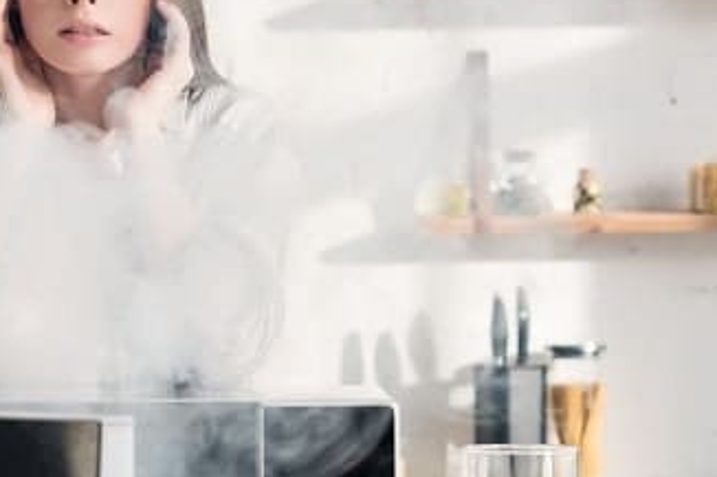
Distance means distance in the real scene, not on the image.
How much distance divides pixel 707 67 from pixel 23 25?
1.79 m

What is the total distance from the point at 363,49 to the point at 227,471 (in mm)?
2158

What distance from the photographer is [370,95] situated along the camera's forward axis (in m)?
3.57

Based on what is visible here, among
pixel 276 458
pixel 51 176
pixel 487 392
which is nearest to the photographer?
pixel 276 458

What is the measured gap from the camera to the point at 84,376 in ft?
5.44

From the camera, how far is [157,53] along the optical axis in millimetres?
2034

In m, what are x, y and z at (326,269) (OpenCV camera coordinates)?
(-0.06, 0.05, 3.57)

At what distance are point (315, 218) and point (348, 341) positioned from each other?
22 centimetres

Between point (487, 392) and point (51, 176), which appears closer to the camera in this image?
point (51, 176)

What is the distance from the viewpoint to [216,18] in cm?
359

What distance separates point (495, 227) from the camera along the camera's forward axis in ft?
11.4

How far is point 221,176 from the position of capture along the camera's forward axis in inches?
73.2

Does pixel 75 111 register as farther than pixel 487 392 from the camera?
No

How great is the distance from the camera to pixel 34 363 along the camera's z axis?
1.65m

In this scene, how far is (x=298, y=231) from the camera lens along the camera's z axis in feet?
11.6

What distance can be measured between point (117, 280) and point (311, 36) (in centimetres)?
194

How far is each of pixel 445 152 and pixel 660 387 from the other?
555 millimetres

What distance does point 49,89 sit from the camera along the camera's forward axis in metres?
2.05

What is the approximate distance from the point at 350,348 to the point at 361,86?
0.45 meters

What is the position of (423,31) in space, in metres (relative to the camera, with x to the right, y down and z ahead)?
(0.11, -0.36, 3.62)

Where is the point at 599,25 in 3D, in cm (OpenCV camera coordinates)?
(41, -37, 359)

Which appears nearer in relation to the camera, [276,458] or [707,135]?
[276,458]

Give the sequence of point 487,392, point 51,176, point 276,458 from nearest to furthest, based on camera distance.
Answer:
1. point 276,458
2. point 51,176
3. point 487,392
